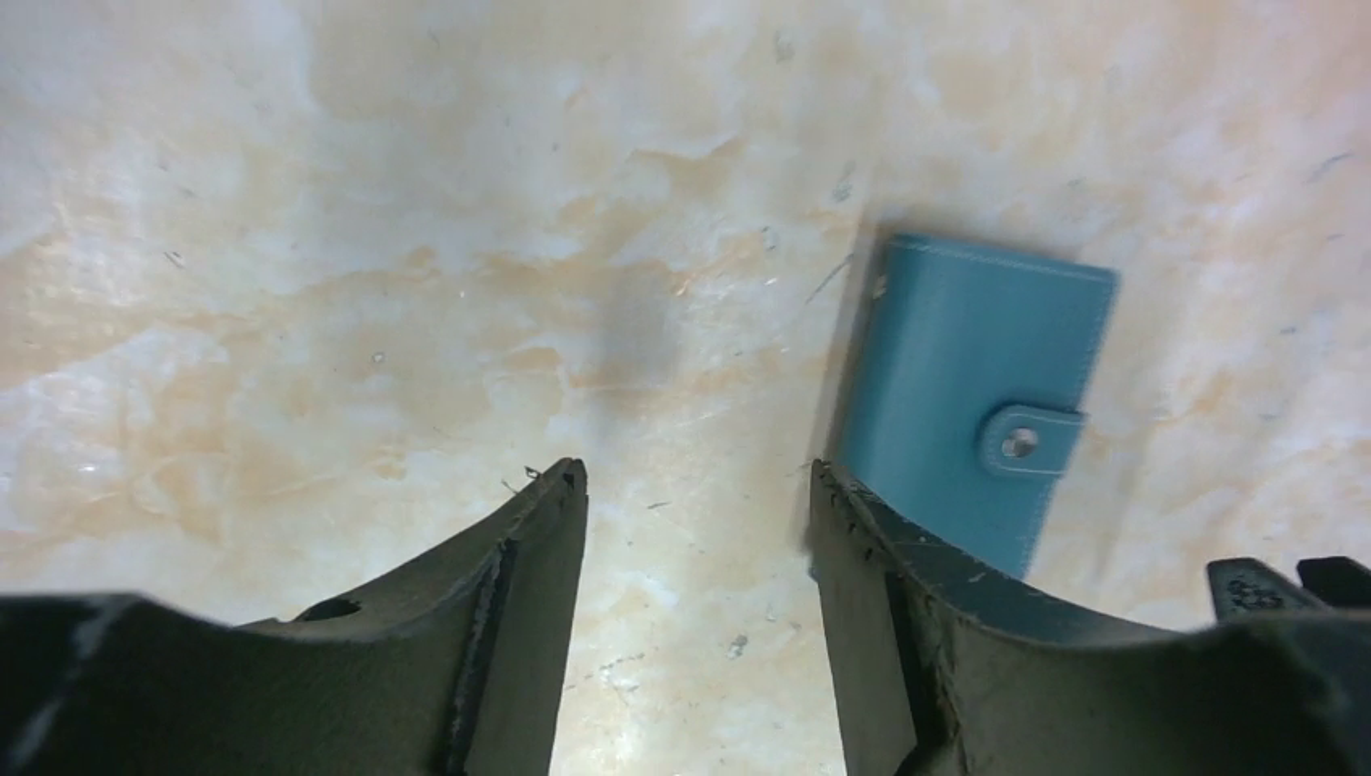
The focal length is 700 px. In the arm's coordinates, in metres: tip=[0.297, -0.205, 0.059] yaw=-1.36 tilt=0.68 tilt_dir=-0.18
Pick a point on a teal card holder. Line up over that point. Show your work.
Teal card holder: pixel (964, 421)
Where the gripper would land: (648, 419)
Error right in the picture ≈ 0.086 m
Error up in the picture ≈ -0.002 m
Picture right, in the arm's axes = (cos(yaw), sin(yaw)) = (cos(-1.36), sin(-1.36)) = (0.209, -0.978)
Picture up, in the arm's axes = (-sin(yaw), cos(yaw)) = (0.978, 0.209)
Move = error right × picture right + error up × picture up = 0.086 × (0.209, -0.978) + (-0.002) × (0.978, 0.209) = (0.016, -0.085) m
New position = tip + move = (0.297, -0.205) + (0.016, -0.085) = (0.313, -0.290) m
Length of the move = √(0.016² + (-0.085)²) = 0.086 m
Lined up already (within 0.02 m)? 0.086 ≥ 0.02, so no
